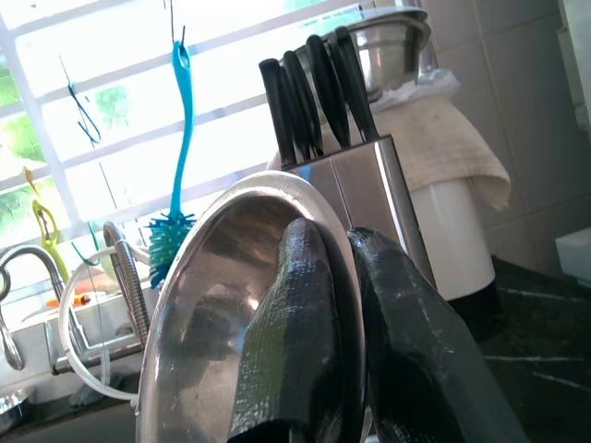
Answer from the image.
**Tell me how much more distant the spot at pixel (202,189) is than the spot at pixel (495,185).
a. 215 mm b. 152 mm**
a

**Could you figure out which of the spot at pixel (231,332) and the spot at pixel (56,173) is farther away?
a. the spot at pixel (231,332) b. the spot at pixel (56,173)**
b

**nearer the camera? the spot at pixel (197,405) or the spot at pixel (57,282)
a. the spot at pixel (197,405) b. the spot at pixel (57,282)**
a

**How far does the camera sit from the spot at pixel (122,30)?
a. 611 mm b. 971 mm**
a

